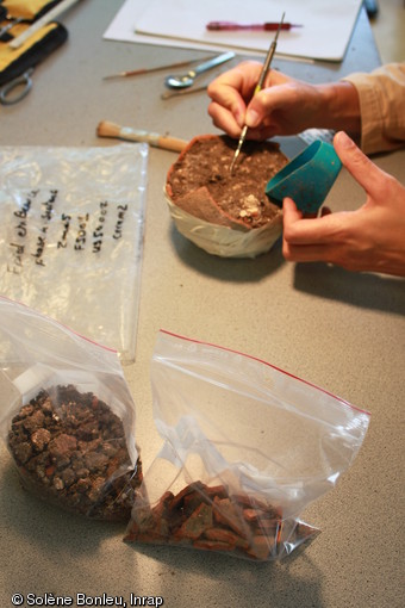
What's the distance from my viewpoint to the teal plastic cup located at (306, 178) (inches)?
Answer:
Approximately 24.1 in.
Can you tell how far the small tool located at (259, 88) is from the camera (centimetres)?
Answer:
Approximately 70.1 cm.
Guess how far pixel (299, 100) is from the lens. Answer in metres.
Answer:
Approximately 0.706 m.
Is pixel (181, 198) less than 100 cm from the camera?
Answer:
Yes.
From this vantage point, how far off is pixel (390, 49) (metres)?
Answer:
Approximately 0.916 m.
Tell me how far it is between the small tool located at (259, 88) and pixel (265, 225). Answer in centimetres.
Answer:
Approximately 14.6 cm.
